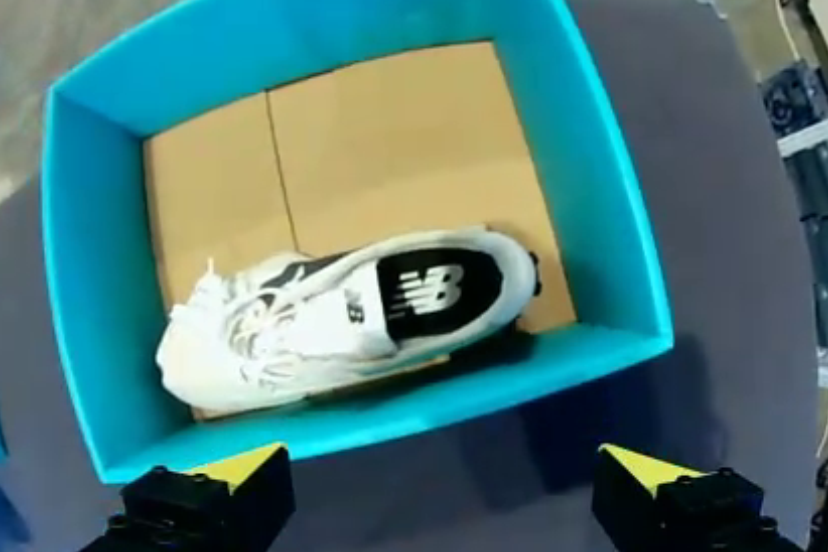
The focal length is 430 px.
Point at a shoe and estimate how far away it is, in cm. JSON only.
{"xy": [277, 335], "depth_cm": 24.2}
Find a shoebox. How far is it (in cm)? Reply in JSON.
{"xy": [303, 69], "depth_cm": 31.9}
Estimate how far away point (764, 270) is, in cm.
35.7
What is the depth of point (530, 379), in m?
0.213
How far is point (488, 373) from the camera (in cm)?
25.0
